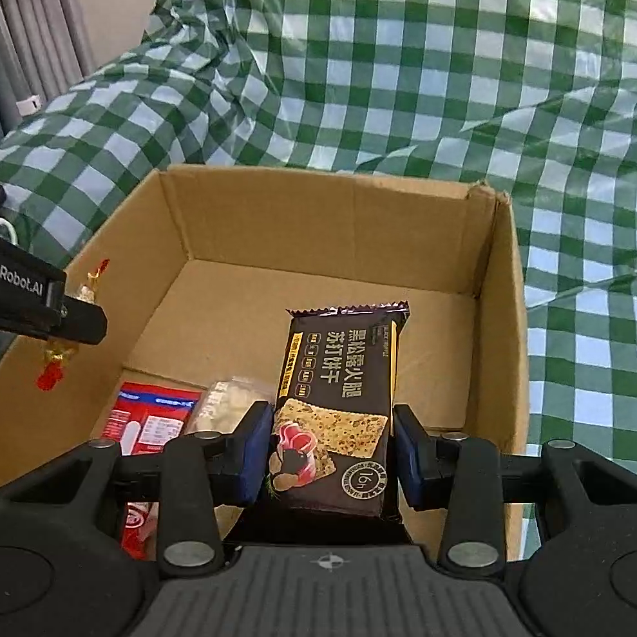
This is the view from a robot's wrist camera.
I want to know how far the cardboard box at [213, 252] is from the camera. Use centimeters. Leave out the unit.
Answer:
41.5
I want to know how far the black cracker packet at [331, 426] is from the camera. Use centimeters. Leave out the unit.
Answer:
12.4
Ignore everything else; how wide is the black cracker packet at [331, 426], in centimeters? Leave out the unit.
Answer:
3.2
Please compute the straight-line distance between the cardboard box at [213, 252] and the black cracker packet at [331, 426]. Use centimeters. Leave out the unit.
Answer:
31.8
